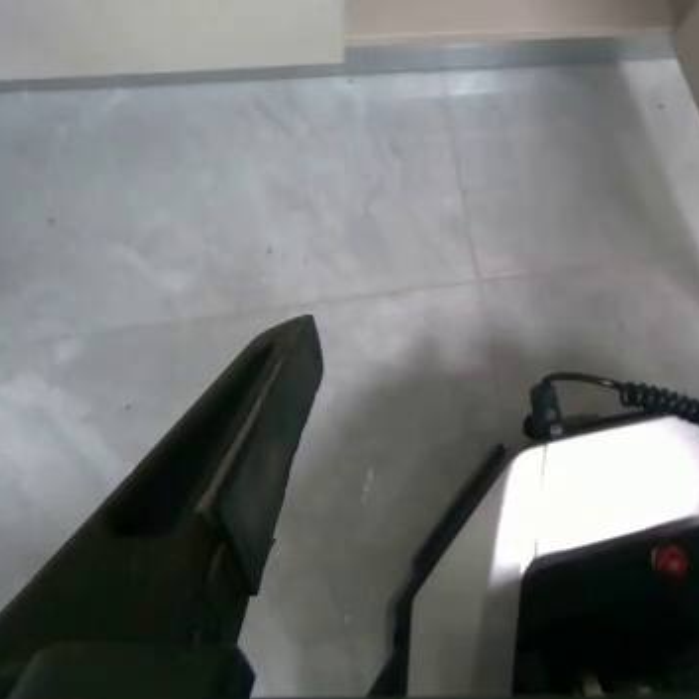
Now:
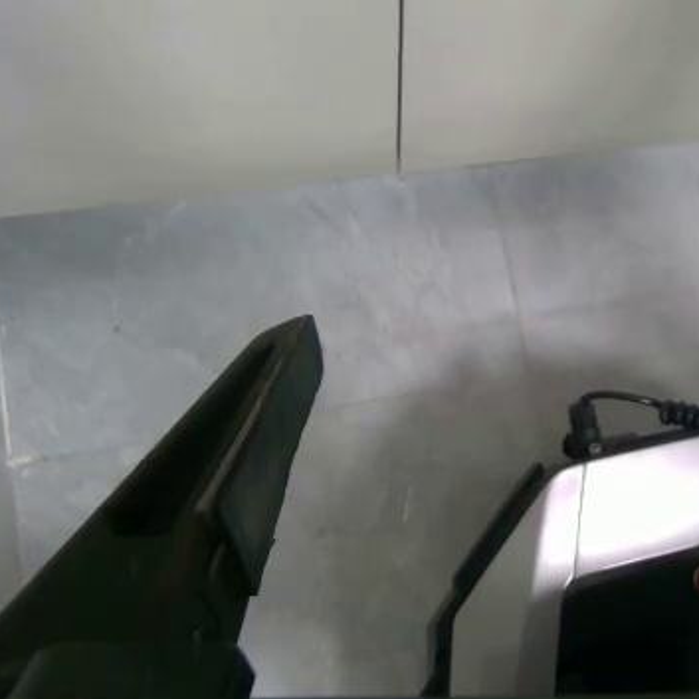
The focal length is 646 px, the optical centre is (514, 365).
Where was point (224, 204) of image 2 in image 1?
[166, 98]
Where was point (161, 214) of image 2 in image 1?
[98, 105]
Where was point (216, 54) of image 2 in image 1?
out of view
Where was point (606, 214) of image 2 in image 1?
[557, 128]
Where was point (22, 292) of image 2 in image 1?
out of view
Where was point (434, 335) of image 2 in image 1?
[383, 240]
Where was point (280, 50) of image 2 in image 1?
out of view
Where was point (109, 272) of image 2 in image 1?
[42, 161]
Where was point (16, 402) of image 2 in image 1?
out of view
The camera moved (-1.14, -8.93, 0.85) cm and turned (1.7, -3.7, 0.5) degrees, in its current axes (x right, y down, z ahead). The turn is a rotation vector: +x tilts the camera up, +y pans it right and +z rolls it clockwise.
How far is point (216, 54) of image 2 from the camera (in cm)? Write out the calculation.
In image 1: out of view, so can't triangulate
Depth by eye ~ 43.2 cm
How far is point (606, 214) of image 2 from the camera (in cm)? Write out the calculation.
In image 1: (557, 128)
Lens distortion: small
With the camera's turn undone = (557, 128) rotated by (-1.7, 3.7, -0.5) degrees = (596, 148)
Shift in y = 148 - 214 = -66 px
Pixels from centre = 148 - 365 = -217 px
Depth = (focal length * move down - pixels from centre * move ahead) / shift = (646 * (-8.93) - (-217) * 0.85) / (-66) = (-5768.78 - (-184.45)) / (-66) = -5584.33 / (-66) = 84.6 cm
